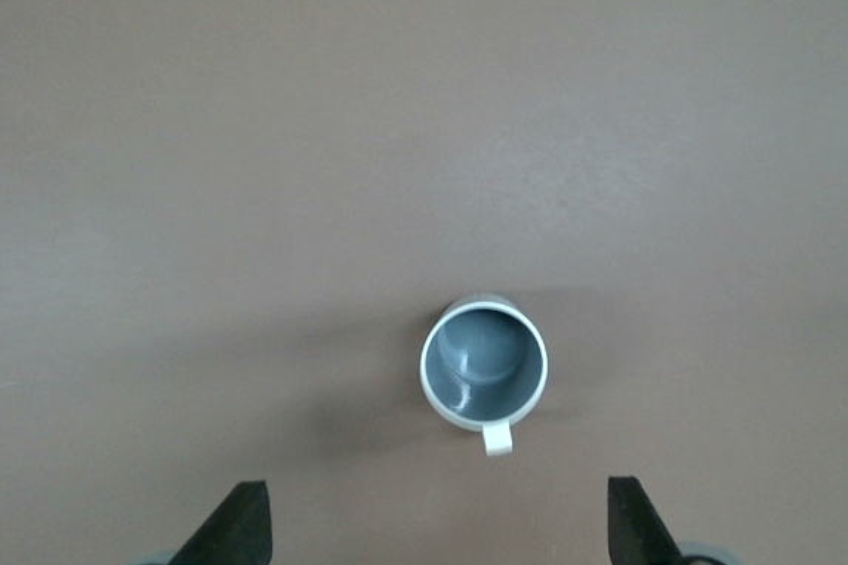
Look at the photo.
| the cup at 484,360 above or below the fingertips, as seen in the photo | Above |
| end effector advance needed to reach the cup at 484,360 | 288 millimetres |
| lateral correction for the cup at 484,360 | Right |
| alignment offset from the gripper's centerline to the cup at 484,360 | Right by 19 millimetres; down by 37 millimetres |
